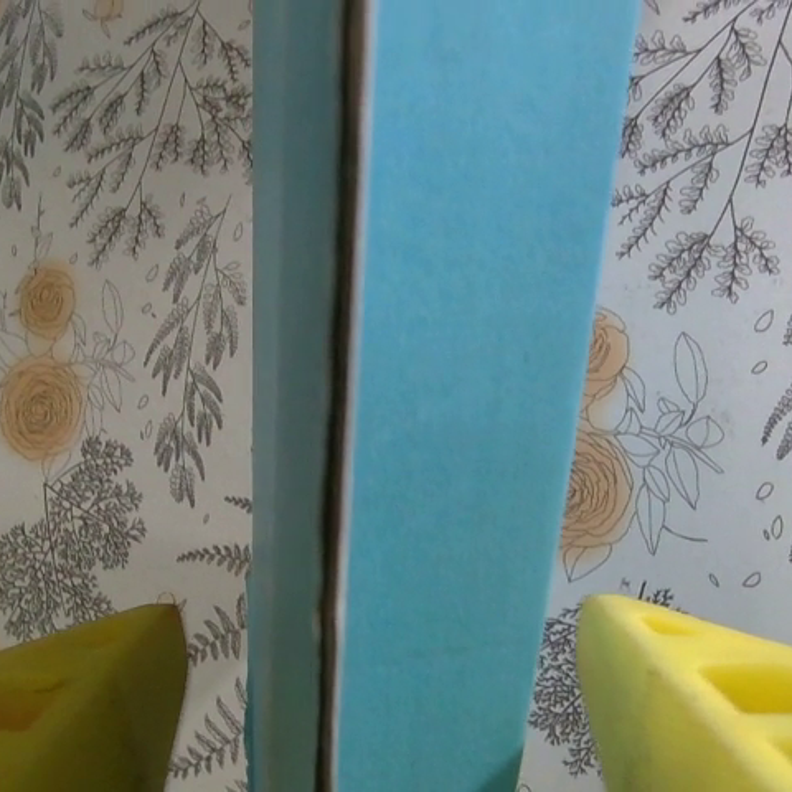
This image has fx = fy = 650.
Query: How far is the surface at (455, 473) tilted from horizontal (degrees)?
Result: 30 deg.
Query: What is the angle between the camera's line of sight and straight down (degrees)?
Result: 14 deg.
